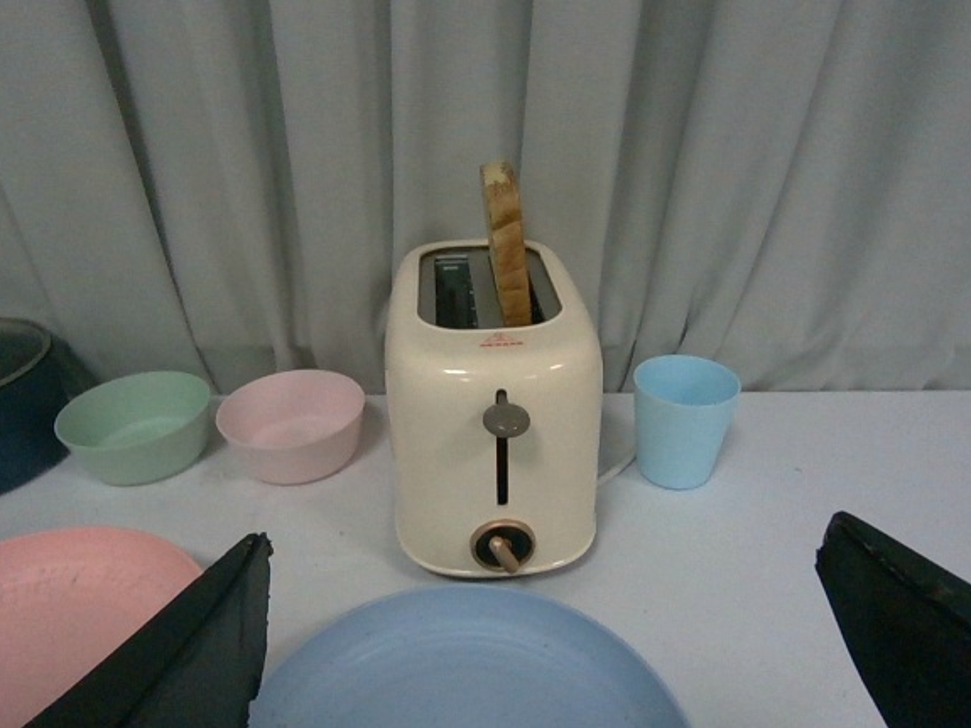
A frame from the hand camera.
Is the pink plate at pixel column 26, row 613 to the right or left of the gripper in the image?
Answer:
left
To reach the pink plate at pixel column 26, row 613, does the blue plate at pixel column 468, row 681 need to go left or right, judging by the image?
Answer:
left
